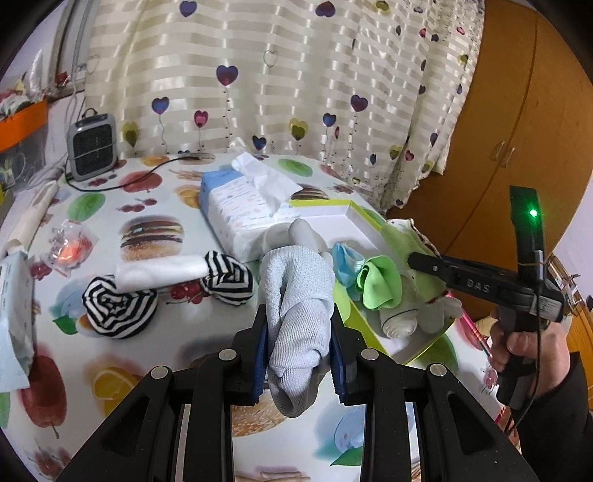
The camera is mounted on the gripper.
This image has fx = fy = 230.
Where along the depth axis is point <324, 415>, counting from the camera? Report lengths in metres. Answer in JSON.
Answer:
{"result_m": 0.168}
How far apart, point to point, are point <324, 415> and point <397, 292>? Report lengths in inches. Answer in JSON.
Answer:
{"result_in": 5.9}
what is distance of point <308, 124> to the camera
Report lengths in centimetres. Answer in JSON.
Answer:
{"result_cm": 64.7}
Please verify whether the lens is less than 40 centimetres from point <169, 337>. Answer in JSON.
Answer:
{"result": true}
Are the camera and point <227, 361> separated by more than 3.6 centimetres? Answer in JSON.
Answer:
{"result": true}
